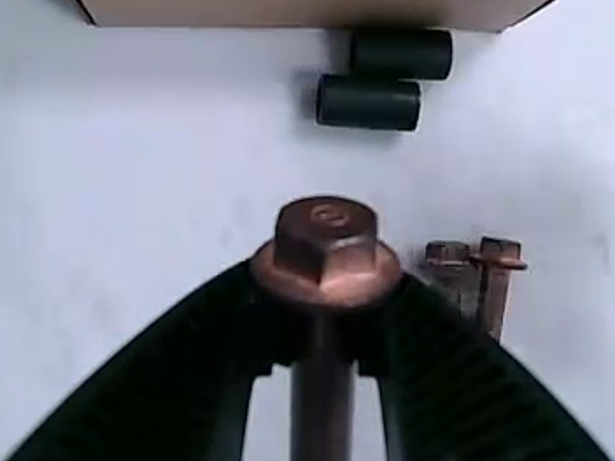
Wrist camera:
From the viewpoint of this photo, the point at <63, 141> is 28 centimeters away.
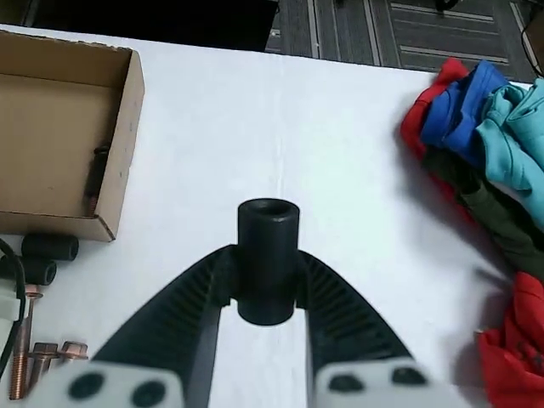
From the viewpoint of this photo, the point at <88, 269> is 29 centimeters away.
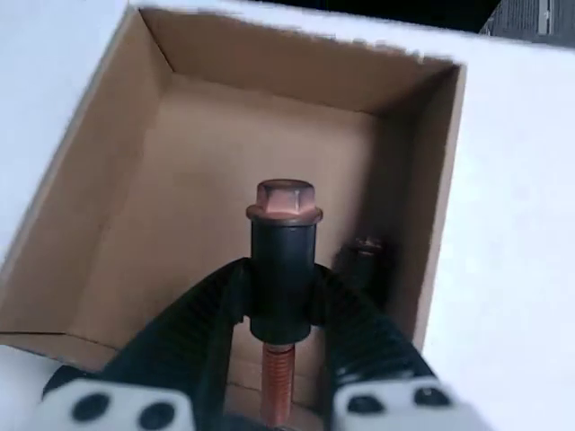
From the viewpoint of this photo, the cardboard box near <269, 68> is 22 centimeters away.
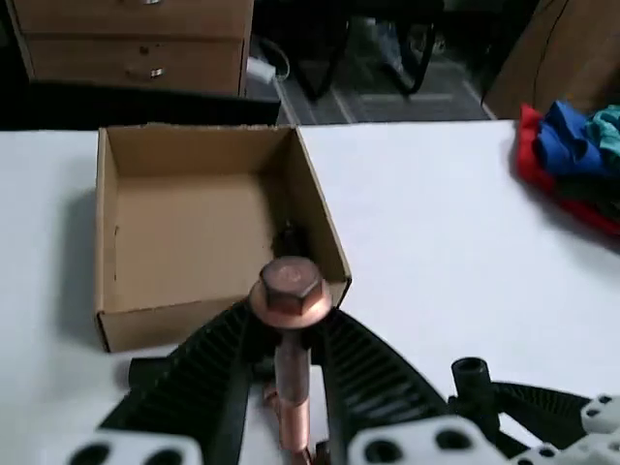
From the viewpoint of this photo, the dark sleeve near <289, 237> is 37 centimeters away.
